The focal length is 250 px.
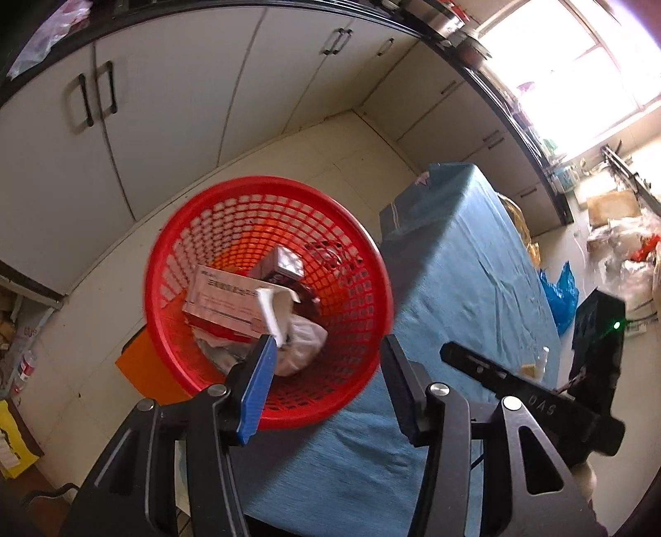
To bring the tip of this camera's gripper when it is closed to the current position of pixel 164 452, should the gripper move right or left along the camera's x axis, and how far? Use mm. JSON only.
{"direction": "left", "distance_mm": 50}

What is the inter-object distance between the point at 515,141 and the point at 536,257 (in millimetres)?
747

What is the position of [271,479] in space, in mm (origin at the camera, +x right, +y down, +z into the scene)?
(-44, 157, 145)

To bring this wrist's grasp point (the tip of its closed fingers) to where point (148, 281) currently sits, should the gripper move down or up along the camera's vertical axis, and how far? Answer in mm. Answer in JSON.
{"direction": "up", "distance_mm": 30}

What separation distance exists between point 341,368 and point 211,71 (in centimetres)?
67.8

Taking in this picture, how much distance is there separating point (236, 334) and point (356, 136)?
1528mm

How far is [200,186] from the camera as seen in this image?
881mm

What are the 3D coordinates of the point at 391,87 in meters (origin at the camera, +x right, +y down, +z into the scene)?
(0.391, -1.171, 1.237)

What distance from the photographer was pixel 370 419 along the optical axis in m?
0.195

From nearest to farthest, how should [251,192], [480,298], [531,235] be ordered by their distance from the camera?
1. [251,192]
2. [480,298]
3. [531,235]

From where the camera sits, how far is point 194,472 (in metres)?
0.040

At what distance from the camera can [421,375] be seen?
0.277 ft

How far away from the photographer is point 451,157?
1.344m

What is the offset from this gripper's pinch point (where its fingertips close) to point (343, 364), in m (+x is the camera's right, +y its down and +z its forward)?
(0.013, 0.047, 0.093)

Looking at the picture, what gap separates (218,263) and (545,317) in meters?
0.787

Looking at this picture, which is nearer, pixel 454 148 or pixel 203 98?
pixel 203 98

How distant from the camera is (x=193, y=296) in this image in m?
0.227

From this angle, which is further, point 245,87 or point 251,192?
point 245,87

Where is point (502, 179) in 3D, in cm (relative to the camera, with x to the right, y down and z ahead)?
(106.3, -58.9, 121.4)

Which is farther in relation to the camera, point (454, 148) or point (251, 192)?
point (454, 148)

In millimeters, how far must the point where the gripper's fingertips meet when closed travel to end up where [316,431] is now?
99

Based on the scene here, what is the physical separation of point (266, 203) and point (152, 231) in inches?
31.27

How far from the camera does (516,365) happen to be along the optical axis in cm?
35.9

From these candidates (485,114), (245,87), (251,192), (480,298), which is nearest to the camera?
(251,192)

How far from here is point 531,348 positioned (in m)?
0.415

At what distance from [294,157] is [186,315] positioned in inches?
43.68

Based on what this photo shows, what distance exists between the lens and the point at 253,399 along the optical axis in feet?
0.253
